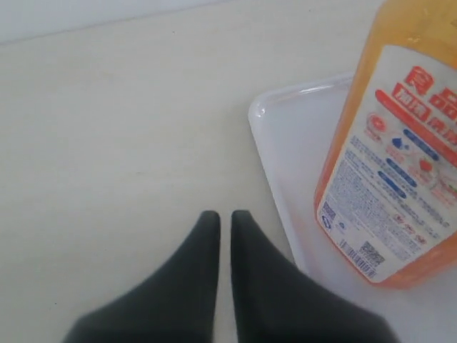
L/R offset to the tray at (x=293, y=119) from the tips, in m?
0.064 metres right
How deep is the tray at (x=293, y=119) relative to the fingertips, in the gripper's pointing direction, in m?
~0.240 metres
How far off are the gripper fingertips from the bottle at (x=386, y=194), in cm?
~9.8 centimetres
